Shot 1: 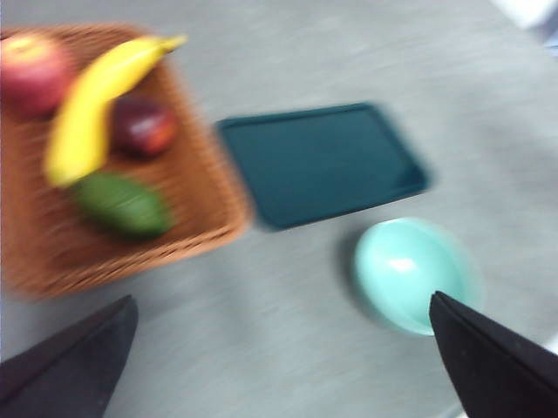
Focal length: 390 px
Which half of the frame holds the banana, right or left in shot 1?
left
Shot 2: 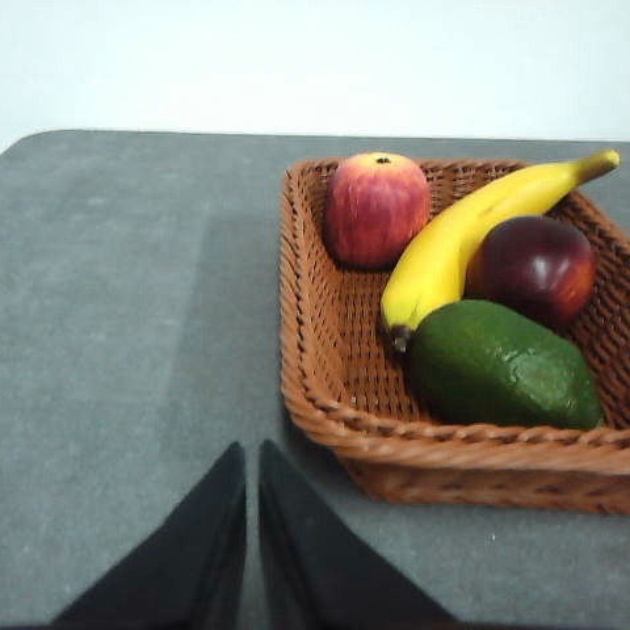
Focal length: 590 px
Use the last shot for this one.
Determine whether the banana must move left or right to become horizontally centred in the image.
left
